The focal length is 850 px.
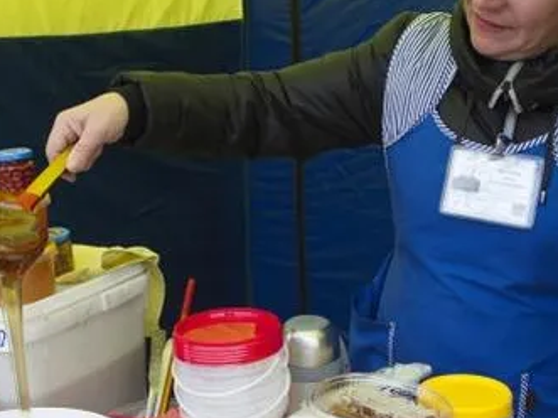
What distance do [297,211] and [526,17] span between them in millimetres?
1508

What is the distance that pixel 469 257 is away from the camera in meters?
1.21

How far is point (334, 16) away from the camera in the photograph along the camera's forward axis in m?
2.38

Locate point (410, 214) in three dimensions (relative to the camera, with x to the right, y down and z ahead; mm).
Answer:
(194, 8, 1275)

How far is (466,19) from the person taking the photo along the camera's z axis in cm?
123

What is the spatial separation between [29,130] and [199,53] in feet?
2.21

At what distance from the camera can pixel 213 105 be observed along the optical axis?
132 cm

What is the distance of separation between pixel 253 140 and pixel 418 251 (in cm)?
32

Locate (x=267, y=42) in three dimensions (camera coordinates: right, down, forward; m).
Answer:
(-0.04, -0.49, 2.52)

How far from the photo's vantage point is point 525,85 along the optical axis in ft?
3.77

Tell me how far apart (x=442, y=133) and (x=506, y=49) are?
0.14 meters

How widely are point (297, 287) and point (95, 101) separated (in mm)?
1555

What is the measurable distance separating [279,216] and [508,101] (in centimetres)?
151

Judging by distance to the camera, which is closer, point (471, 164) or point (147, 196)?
point (471, 164)

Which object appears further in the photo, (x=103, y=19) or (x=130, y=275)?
(x=103, y=19)

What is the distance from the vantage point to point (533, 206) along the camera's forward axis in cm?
115

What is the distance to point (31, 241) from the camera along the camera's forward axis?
94cm

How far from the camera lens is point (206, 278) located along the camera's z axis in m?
2.61

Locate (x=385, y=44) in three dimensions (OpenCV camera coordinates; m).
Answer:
(0.17, -0.26, 1.35)

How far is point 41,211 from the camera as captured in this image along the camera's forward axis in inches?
40.7

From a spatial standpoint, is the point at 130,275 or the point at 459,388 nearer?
the point at 459,388

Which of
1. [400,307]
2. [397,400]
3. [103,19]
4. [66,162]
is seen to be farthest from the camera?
[103,19]

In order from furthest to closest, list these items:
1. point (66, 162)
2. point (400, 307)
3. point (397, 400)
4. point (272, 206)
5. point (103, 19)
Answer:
point (272, 206) > point (103, 19) > point (400, 307) > point (66, 162) > point (397, 400)
